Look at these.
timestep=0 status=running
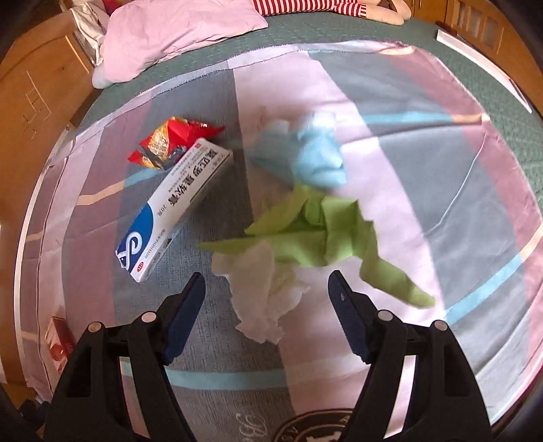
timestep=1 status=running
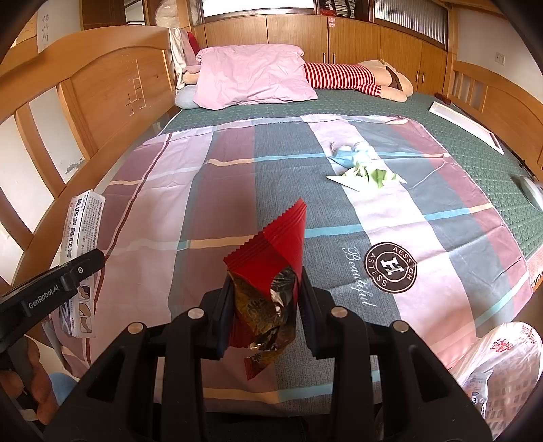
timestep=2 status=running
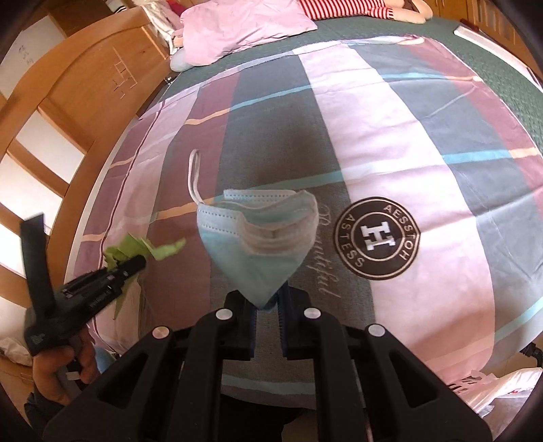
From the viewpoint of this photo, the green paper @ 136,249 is two hundred nine millimetres away.
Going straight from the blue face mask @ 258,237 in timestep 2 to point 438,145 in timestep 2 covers two hundred fifty-four millimetres.
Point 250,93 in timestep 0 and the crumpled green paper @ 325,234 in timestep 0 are two hundred nine millimetres apart.
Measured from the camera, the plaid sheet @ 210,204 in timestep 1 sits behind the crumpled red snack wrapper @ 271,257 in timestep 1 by two hundred forty-seven millimetres.
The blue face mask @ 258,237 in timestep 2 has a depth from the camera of seventy-six millimetres.
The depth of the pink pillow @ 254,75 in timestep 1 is six hundred ninety-six millimetres.
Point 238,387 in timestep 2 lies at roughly one hundred fifty-four millimetres from the camera.
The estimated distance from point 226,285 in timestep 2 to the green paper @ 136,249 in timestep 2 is one hundred eighteen millimetres.
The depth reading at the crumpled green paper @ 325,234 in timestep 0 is one hundred twenty-four millimetres.
